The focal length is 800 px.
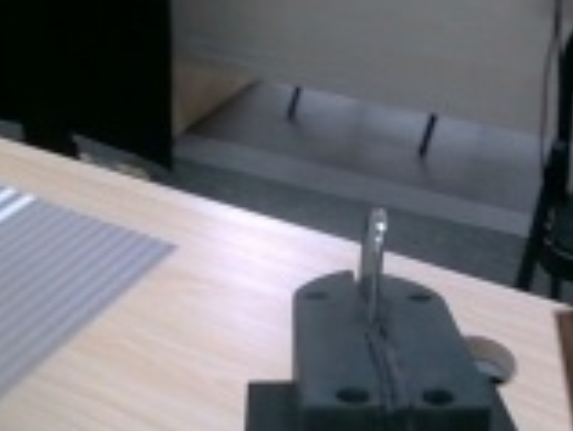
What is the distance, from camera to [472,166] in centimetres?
206.0

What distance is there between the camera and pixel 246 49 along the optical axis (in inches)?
75.71

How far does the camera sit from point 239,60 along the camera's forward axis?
1.951 meters

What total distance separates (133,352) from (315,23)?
4.556 ft

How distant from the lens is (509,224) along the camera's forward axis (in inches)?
72.70

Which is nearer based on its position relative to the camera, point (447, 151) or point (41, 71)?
point (41, 71)

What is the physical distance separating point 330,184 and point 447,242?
14.44 inches

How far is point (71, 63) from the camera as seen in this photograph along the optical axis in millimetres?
1749

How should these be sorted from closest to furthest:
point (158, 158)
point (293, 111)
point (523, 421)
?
point (523, 421) < point (158, 158) < point (293, 111)

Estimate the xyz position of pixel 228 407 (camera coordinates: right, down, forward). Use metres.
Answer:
(-0.035, 0.116, 0.473)

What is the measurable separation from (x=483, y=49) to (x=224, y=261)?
1.177 metres

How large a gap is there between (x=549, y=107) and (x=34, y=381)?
1.327 meters

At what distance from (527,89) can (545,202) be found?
60.5cm

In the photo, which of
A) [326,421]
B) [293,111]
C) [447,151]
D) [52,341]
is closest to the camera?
[326,421]

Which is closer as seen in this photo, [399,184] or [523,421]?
[523,421]

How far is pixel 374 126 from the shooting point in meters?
2.256

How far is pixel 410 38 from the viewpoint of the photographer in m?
1.699

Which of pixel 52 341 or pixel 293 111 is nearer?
pixel 52 341

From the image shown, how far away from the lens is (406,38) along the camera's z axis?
5.586 feet

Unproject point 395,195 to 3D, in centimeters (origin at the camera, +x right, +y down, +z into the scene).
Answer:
(26.8, -4.6, 195.0)

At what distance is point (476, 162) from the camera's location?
81.54 inches

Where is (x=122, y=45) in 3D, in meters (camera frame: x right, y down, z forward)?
(-0.333, -0.342, 1.653)

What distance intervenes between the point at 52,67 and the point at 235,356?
1.428m
